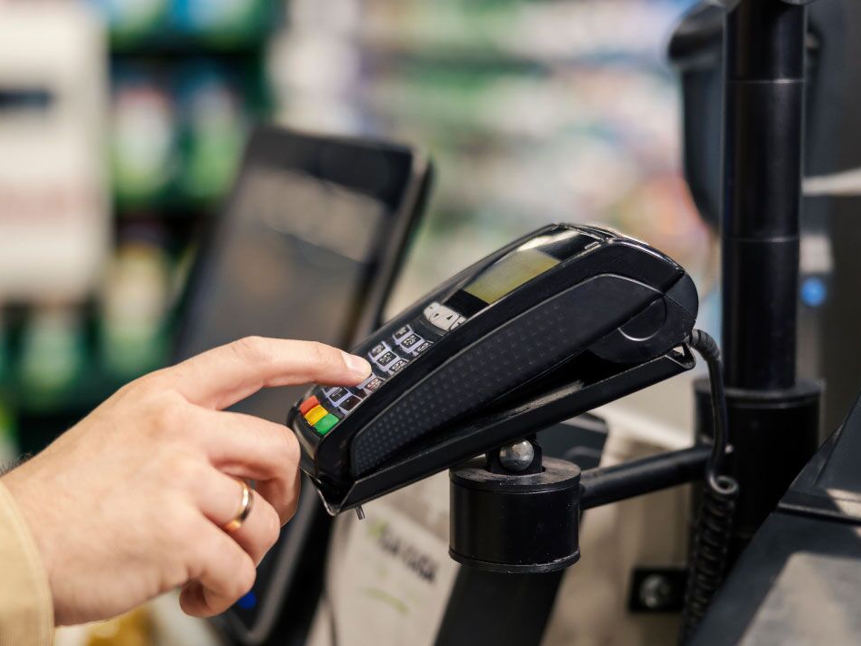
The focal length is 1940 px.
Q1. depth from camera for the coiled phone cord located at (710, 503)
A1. The depth is 87.9 cm.

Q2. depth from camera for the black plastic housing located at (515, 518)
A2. The depth is 80.1 cm.

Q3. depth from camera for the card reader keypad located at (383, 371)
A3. The depth is 80.8 cm.

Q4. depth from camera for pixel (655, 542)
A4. The depth is 96.3 cm.

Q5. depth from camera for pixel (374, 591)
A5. The depth is 104.7 cm.

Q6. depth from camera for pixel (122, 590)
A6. The depth is 77.3 cm.

